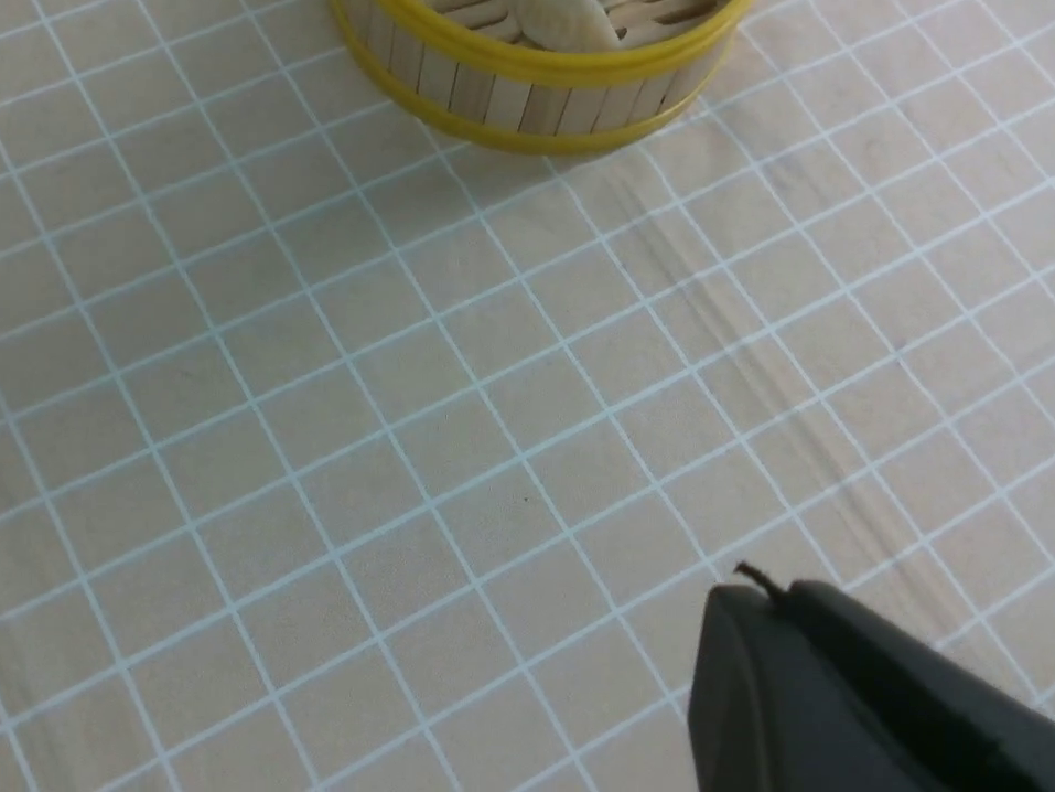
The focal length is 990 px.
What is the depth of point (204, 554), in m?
0.423
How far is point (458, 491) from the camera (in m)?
0.446
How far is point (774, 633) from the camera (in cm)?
10.2
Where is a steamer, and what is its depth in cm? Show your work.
Position in the image: (557, 100)
Edges: (370, 77), (709, 77)
Size in the image = 709 - 370 = 339 px
Real size ≈ 17.4 cm
Depth = focal length * real size / size in the image = 990 * 17.4 / 339 = 50.8 cm
